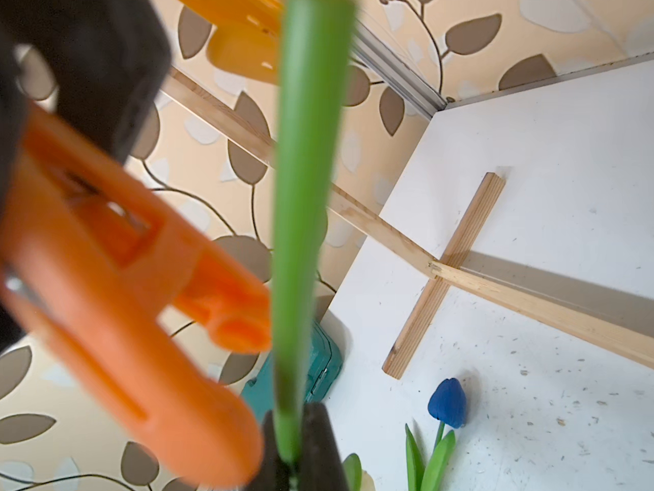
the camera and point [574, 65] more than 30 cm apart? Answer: Yes
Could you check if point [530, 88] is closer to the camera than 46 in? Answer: Yes
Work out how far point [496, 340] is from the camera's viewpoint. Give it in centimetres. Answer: Roughly 37 cm
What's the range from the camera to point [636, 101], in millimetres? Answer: Roughly 366 mm
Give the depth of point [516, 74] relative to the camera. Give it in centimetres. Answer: Roughly 51 cm
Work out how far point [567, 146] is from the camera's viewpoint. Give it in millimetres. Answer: Roughly 405 mm
